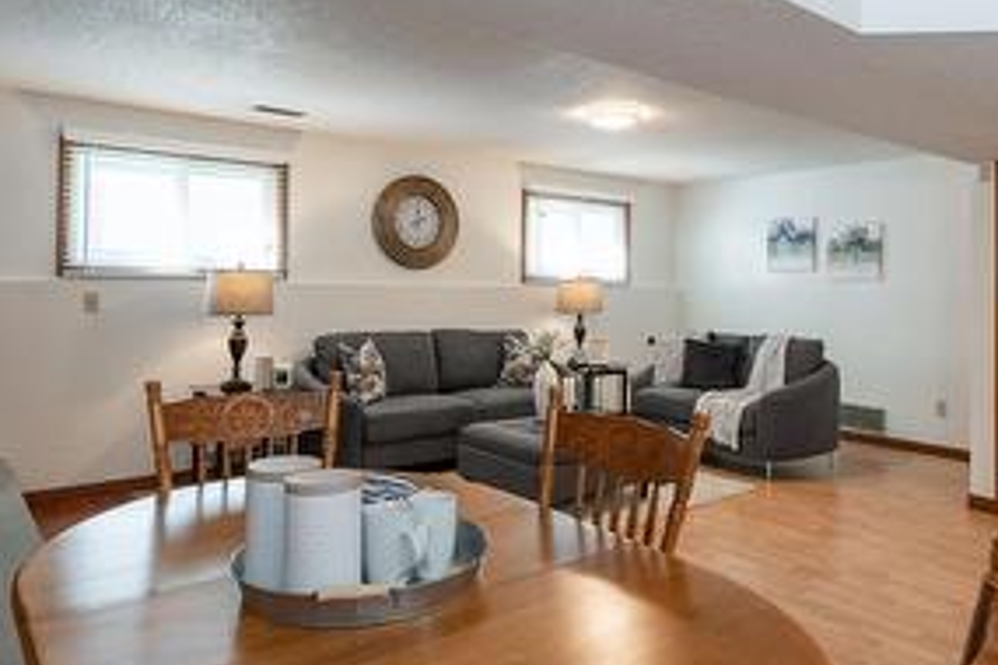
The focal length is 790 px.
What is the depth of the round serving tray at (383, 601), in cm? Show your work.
Edges: (240, 593), (484, 558)
Actual span ≈ 34.5 cm
Span in pixels = √((484 − 240)² + (593 − 558)²) = 246 px
Distance from the camera = focal length × actual span ÷ span in pixels = 790 × 34.5 ÷ 246 = 110.8 cm
